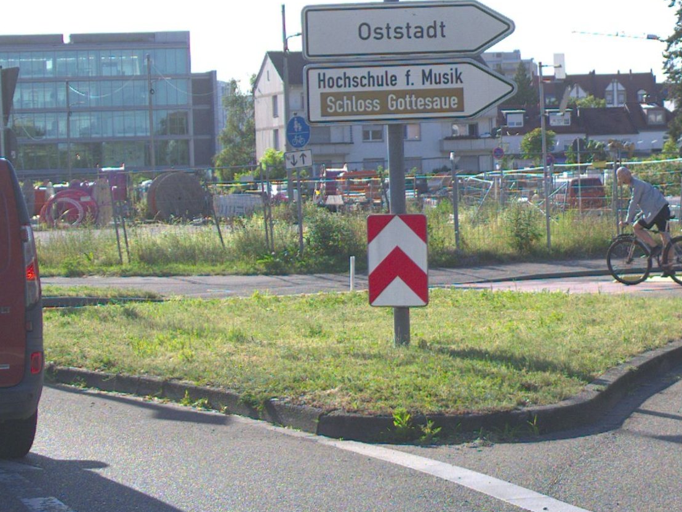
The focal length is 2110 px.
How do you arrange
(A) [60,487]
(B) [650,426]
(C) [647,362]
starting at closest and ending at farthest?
(A) [60,487], (B) [650,426], (C) [647,362]

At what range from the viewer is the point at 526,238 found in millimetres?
38631

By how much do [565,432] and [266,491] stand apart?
10.1ft

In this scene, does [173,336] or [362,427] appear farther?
[173,336]

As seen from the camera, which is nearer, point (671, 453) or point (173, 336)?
point (671, 453)

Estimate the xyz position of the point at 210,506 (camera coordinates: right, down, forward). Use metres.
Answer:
(-0.61, 1.17, 9.97)

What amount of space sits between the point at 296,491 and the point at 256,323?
31.3ft

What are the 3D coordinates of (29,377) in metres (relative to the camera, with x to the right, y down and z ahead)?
(-1.65, 0.64, 11.27)

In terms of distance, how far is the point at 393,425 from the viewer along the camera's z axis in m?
13.1

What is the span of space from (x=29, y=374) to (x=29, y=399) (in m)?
0.16

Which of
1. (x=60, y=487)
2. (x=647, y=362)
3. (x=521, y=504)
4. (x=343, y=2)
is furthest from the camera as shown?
(x=343, y=2)

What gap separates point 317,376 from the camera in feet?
49.7

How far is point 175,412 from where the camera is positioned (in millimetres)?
14516

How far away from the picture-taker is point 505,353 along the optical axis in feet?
52.1

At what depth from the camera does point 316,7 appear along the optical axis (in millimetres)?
16967

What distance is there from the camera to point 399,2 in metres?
17.3

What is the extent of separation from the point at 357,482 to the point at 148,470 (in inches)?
51.8

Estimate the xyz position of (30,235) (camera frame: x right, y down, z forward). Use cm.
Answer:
(-165, -11, 1130)

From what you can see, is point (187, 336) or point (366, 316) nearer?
point (187, 336)

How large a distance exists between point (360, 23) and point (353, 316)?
4.57m

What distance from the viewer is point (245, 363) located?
644 inches

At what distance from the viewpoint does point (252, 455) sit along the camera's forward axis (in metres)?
11.9

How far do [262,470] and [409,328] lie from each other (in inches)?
316
